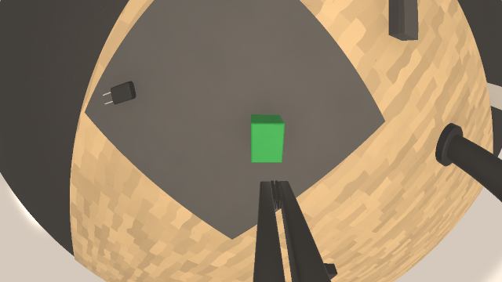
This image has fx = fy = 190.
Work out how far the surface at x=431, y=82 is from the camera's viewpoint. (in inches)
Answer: 8.1 inches
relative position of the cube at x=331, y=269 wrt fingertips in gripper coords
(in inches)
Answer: right 6.7 inches, down 13.1 inches, forward 4.3 inches
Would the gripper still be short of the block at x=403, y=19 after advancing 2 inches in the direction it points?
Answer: yep
